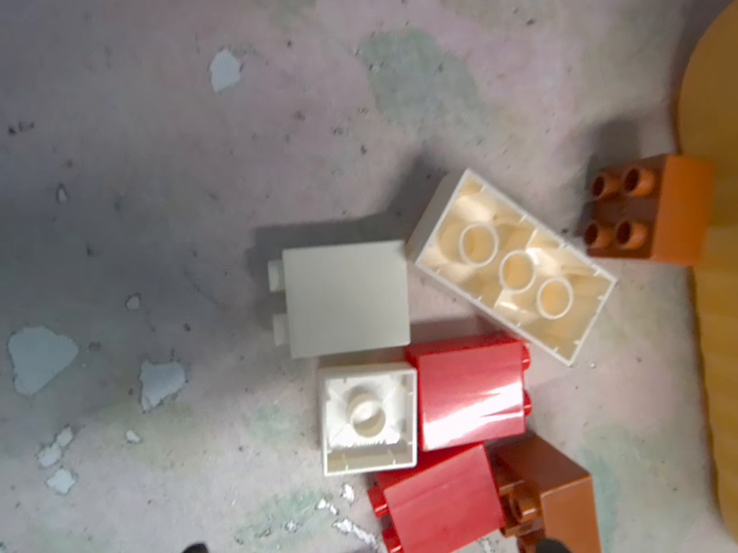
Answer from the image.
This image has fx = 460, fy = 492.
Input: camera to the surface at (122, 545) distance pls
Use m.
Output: approx. 0.150 metres
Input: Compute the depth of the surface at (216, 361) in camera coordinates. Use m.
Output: approx. 0.152 metres
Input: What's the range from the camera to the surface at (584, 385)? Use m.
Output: approx. 0.182 metres
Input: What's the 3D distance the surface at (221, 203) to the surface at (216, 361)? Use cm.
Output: approx. 4.8 centimetres
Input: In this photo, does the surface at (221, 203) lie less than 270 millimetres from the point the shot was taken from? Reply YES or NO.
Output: YES
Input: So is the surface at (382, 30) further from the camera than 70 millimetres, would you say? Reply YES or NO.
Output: YES
